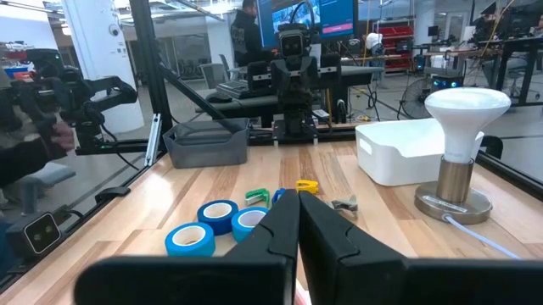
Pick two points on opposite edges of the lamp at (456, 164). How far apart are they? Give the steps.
Real span ≈ 17.6 cm
Opposite edges: (447, 215), (470, 88)
Apparent span = √((470 − 447)² + (215 − 88)²) = 129 px
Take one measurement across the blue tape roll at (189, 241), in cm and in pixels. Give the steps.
Real span ≈ 6.3 cm
Opposite edges: (165, 239), (214, 239)
Apparent span = 214 − 165 = 49 px
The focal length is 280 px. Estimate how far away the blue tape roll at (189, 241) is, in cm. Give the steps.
Distance from the camera = focal length × real span ÷ apparent span = 280 × 6.3 ÷ 49 = 36.0 cm
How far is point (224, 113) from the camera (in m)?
1.027
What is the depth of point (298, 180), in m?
0.542
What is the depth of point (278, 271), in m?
0.034
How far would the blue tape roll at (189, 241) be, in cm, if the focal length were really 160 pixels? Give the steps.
Distance from the camera = focal length × real span ÷ apparent span = 160 × 6.3 ÷ 49 = 20.6 cm
